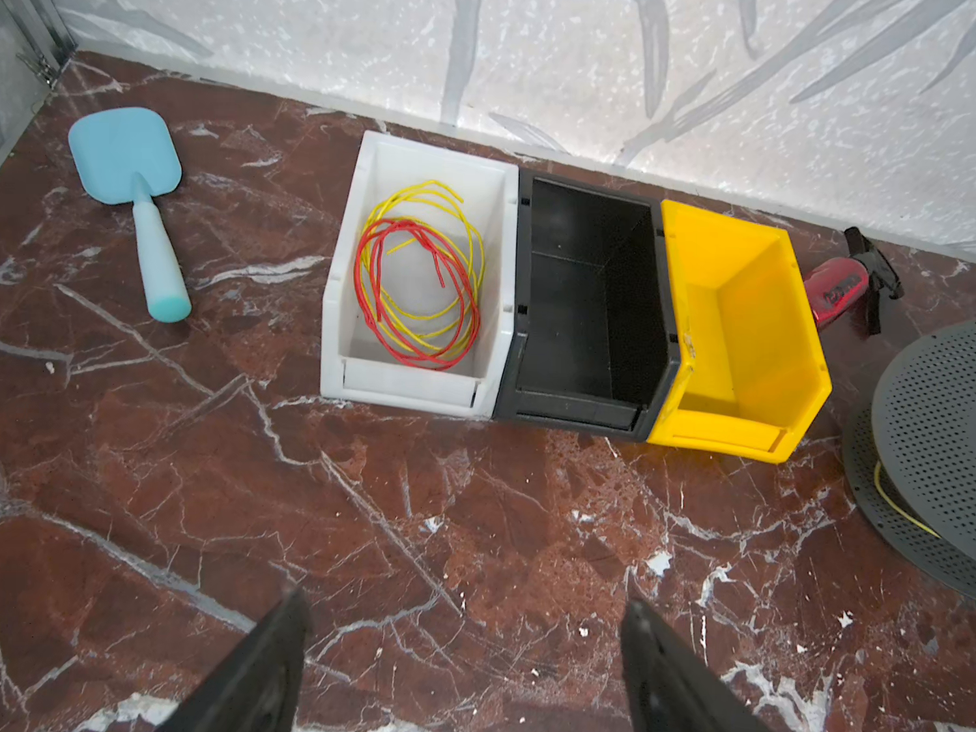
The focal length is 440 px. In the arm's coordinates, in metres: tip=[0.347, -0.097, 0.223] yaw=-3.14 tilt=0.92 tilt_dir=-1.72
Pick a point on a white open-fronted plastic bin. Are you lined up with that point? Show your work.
White open-fronted plastic bin: pixel (410, 385)
Going straight down, the gripper lands at: (389, 608)
Error right in the image ≈ 0.002 m
Error up in the image ≈ 0.130 m
Image right, in the arm's axes = (cos(yaw), sin(yaw)) = (cos(-3.14), sin(-3.14)) = (-1.000, -0.002)
Image up, in the arm's axes = (-sin(yaw), cos(yaw)) = (0.002, -1.000)
Move = error right * image right + error up * image up = 0.002 * (-1.000, -0.002) + 0.130 * (0.002, -1.000) = (-0.002, -0.130) m
New position = tip + move = (0.347, -0.097) + (-0.002, -0.130) = (0.345, -0.227) m
Length of the move = sqrt((-0.002)^2 + (-0.130)^2) = 0.130 m
Lined up (within 0.02 m)? 0.130 >= 0.02, so no
